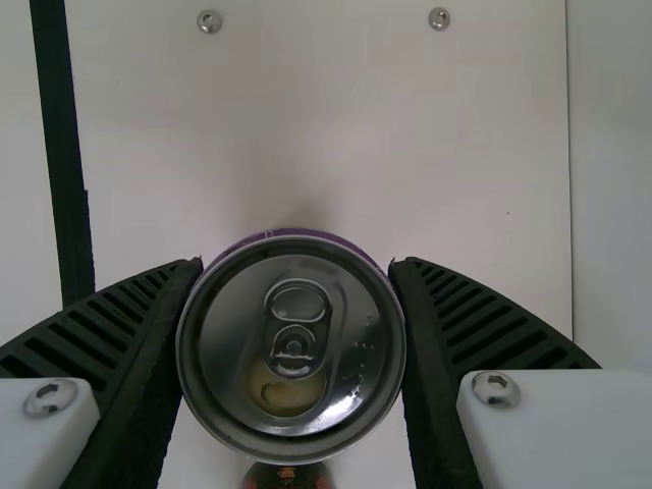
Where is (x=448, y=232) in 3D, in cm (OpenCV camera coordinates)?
(7.7, -0.7, 25.4)

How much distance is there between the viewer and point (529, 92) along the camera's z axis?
0.833 ft

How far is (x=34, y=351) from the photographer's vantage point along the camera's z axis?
78 mm

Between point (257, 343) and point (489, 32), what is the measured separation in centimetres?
25.2

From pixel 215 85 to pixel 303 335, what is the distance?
0.193 m

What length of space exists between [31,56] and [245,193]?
141 mm

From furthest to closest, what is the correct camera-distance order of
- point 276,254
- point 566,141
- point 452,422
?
point 566,141 → point 276,254 → point 452,422

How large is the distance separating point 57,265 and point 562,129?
323mm

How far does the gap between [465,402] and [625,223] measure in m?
0.222

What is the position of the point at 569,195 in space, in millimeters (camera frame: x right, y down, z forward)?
(159, -32, 260)

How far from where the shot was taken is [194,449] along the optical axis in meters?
0.245

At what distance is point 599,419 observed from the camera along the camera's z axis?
0.058m

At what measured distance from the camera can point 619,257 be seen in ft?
0.753

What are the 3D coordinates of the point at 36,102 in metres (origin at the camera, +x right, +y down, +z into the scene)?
(-0.165, -0.081, 0.225)

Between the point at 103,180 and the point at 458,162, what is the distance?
0.704 feet

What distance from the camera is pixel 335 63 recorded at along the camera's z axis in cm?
24.1

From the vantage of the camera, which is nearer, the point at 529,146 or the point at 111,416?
the point at 111,416

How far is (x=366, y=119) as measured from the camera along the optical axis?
244 mm

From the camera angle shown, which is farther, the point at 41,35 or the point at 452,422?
the point at 41,35

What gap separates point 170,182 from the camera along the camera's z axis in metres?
0.235

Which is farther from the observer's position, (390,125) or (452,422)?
(390,125)

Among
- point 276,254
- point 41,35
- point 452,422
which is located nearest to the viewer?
point 452,422

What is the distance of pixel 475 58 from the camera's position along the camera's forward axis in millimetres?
249
